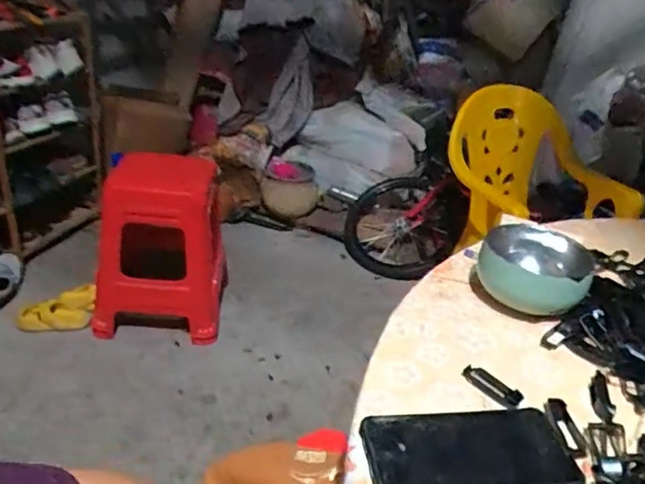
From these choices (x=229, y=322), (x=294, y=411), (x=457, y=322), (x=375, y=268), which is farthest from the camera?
(x=375, y=268)

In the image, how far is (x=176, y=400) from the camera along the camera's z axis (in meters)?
1.45

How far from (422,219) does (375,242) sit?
0.23m

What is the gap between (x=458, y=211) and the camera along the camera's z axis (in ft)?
7.27

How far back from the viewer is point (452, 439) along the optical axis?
1.370ft

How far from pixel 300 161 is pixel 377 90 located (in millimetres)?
462

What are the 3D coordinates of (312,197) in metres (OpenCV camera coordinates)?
(-0.044, -0.201, 2.312)

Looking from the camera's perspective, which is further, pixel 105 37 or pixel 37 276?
pixel 105 37

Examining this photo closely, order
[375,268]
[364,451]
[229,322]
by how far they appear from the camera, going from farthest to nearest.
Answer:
[375,268] > [229,322] > [364,451]

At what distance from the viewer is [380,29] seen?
7.685ft

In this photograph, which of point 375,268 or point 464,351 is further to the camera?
point 375,268

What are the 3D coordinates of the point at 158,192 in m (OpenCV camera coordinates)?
(-0.448, -0.135, 1.407)

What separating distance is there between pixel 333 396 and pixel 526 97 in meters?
1.11

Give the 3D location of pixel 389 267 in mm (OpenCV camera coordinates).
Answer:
(290, 110, 2243)

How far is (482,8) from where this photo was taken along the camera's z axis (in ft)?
8.01

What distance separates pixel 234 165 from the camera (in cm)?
238.4

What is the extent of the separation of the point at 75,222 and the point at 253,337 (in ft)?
3.12

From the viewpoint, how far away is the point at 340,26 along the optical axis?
218.5cm

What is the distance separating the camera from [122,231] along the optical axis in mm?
1437

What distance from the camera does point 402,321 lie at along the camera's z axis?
1.825ft

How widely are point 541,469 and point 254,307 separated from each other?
1566mm

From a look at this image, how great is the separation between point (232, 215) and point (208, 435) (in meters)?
1.17
